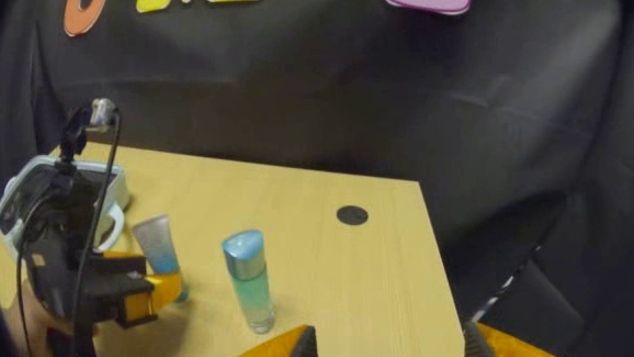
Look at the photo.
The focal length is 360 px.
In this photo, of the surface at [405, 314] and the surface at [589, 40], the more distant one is the surface at [589, 40].
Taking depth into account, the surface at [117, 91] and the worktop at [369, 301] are 76 cm apart.
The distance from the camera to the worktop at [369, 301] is 41 cm.
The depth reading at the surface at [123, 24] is 64 cm.
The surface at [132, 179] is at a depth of 67 cm.
